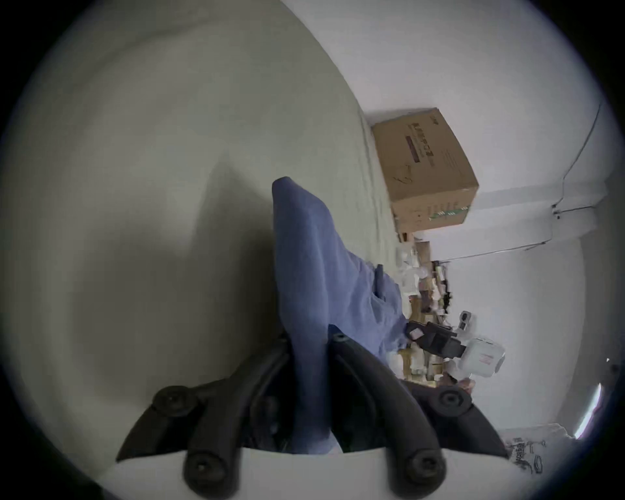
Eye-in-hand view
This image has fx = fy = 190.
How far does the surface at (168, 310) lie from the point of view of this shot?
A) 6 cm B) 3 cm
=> A)
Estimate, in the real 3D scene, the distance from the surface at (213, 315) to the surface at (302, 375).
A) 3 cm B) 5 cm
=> B)
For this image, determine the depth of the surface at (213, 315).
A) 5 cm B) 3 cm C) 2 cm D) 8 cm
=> D)
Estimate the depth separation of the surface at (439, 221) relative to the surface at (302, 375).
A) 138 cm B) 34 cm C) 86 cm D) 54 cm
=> C)
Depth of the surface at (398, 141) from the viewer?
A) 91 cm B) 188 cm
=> A)
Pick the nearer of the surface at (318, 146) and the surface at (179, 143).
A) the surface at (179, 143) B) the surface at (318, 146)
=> A)
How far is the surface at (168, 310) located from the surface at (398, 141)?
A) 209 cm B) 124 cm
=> B)
